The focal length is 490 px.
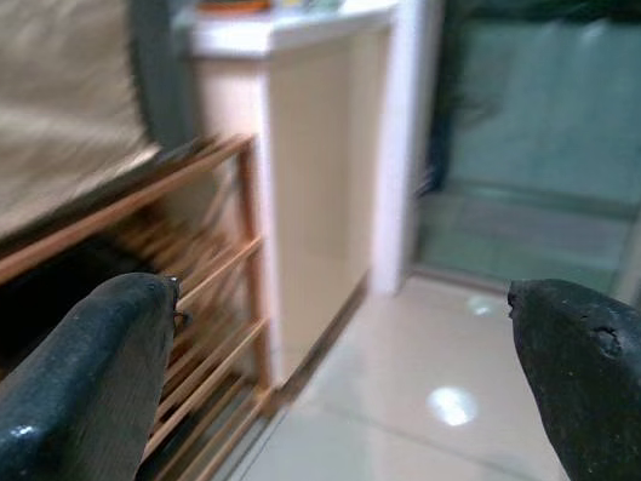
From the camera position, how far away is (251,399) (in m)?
0.931

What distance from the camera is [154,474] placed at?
77.1 centimetres

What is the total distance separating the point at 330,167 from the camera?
90.9 cm

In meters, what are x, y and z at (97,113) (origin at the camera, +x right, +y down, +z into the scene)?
(-0.219, -0.125, 0.478)

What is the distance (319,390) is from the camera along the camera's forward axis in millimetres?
1094

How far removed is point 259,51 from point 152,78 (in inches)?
7.39

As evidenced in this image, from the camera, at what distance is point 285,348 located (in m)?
0.921

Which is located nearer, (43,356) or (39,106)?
(43,356)

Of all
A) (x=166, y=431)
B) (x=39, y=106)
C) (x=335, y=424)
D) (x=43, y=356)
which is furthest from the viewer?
(x=335, y=424)

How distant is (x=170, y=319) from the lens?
0.263ft

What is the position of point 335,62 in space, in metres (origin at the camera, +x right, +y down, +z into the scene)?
(0.025, -0.306, 0.846)

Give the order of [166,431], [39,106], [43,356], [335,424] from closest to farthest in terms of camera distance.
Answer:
[43,356] → [39,106] → [166,431] → [335,424]

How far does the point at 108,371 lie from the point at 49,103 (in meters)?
0.447

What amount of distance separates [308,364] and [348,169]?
456mm

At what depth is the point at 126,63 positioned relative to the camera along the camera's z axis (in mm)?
497

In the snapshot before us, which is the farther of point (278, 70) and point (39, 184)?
point (278, 70)

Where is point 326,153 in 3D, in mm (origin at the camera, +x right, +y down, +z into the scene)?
(11, -156, 883)

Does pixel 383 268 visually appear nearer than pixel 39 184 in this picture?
No

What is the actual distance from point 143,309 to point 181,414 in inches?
29.11

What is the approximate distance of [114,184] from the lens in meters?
0.517

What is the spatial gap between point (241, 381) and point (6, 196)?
56.6 cm

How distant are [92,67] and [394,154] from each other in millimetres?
811

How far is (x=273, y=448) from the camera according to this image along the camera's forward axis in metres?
0.962
